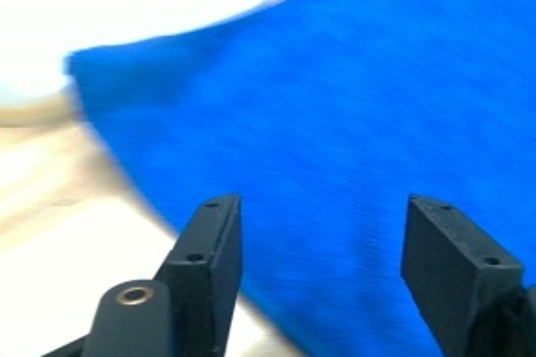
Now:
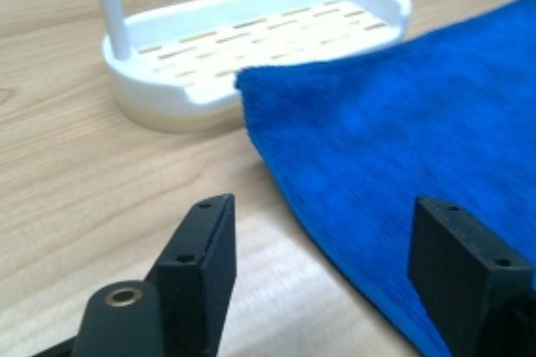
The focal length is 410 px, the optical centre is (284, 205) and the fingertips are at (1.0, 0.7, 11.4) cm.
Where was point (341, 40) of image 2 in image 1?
[188, 14]
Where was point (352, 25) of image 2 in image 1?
out of view
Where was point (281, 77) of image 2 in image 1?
[120, 56]
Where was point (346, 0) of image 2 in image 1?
out of view
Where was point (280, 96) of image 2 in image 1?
[121, 76]
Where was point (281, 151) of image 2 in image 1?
[128, 133]
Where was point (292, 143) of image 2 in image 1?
[141, 123]
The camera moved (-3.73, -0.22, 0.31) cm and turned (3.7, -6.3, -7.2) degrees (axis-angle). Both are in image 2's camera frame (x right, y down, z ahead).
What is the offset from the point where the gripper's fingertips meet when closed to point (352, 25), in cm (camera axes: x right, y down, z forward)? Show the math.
In image 1: out of view, so can't triangulate
Depth by eye ≈ 23.2 cm
Right of the camera = (x - centre x) × depth / focal length = (352 - 284) × 23.2 / 410 = 3.8 cm
Down from the camera = (y - centre y) × depth / focal length = (25 - 205) × 23.2 / 410 = -10.2 cm
From the fingertips = (right, down, depth) - fingertips = (3.8, -10.2, 23.2) - (1.0, 0.7, 11.4) = (2.8, -10.9, 11.8) cm
If I closed now, would that point be between the fingertips? no
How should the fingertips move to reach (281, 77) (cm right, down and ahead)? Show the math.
In image 1: (120, 56)
Lens distortion: small
With the camera's turn undone = (120, 56) rotated by (-3.7, 6.3, 7.2) degrees = (190, 74)
Parallax in x = 190 - 281 = -91 px
Pixels from centre = 190 - 284 = -94 px
Depth = (focal length × move right - pixels from centre × move ahead) / parallax = (410 × (-3.73) - (-94) × 0.31) / (-91) = (-1529.3 - (-29.14)) / (-91) = -1500.16 / (-91) = 16.5 cm
Right of the camera = (x - centre x) × depth / focal length = (281 - 284) × 16.5 / 410 = -0.1 cm
Down from the camera = (y - centre y) × depth / focal length = (77 - 205) × 16.5 / 410 = -5.2 cm
From the fingertips = (right, down, depth) - fingertips = (-0.1, -5.2, 16.5) - (1.0, 0.7, 11.4) = (-1.1, -5.9, 5.1) cm
If I closed now, would that point be between the fingertips? no
